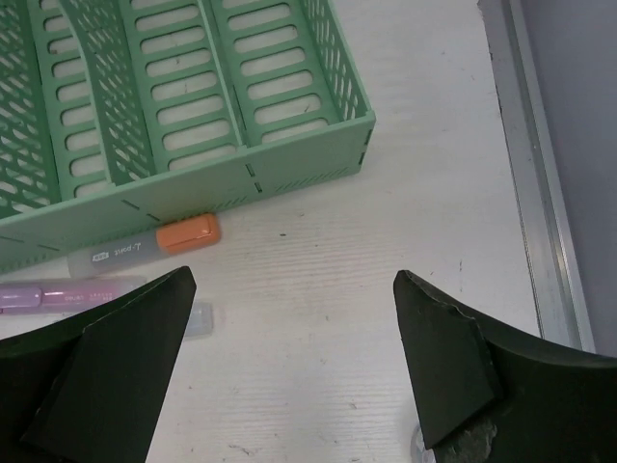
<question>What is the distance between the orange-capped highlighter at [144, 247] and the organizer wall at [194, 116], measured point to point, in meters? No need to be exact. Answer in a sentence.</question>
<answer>From the orange-capped highlighter at [144, 247] to the organizer wall at [194, 116] it is 0.12 meters.</answer>
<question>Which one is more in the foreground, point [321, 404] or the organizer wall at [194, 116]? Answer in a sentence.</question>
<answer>Of point [321, 404] and the organizer wall at [194, 116], the one in front from the camera's view is point [321, 404].</answer>
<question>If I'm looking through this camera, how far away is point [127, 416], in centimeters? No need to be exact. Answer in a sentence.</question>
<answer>Relative to the camera, point [127, 416] sits at a depth of 10 centimeters.</answer>
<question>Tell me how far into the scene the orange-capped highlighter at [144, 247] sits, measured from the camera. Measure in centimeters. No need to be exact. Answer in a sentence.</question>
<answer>Seen from the camera, the orange-capped highlighter at [144, 247] lies at a depth of 29 centimeters.</answer>
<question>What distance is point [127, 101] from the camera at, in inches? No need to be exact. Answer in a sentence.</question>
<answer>The distance from the camera to point [127, 101] is 12 inches.</answer>
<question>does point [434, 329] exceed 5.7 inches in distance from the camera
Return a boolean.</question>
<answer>false</answer>
